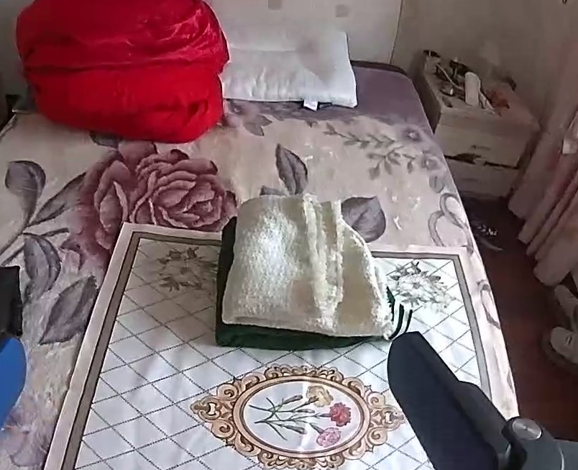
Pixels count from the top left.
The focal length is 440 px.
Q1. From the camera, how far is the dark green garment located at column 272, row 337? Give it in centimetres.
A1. Around 84 centimetres.

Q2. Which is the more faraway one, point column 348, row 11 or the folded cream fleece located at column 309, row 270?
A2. Point column 348, row 11.

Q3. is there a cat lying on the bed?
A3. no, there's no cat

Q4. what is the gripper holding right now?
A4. nothing, it looks empty

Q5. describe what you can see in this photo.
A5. a bed with a floral cover has a patterned mat laid on it, with a folded cream item stacked on dark green fabric. a bright red bundle and a white pillow sit at the head of the bed. to the right there's a pale bedside cabinet with small items on top, a pink curtain and some shoes on the floor.

